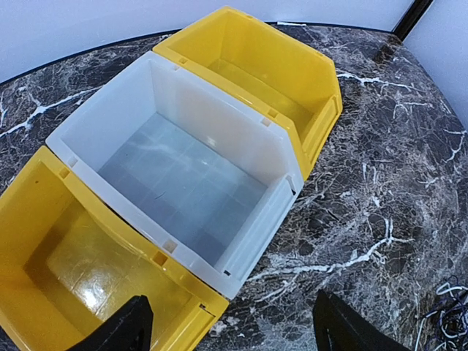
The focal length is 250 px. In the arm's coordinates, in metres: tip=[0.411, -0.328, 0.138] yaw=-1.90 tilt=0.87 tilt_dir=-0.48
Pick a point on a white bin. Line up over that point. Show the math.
White bin: at (110, 124)
Where the gripper would land: (215, 300)
Error right in the image: about -0.094 m
Error up in the image: about 0.137 m
Image right, in the arm's axes = (cos(yaw), sin(yaw)) = (cos(-1.90), sin(-1.90)) = (-0.323, -0.946)
Image up, in the arm's axes = (-sin(yaw), cos(yaw)) = (0.946, -0.323)
Move = error right * image right + error up * image up = -0.094 * (-0.323, -0.946) + 0.137 * (0.946, -0.323) = (0.160, 0.045) m
Goal = tip + move = (0.411, -0.328) + (0.160, 0.045) = (0.571, -0.283) m
Distance to move = sqrt(0.160^2 + 0.045^2) = 0.166 m
Already lined up (within 0.02 m)? 0.166 >= 0.02, so no
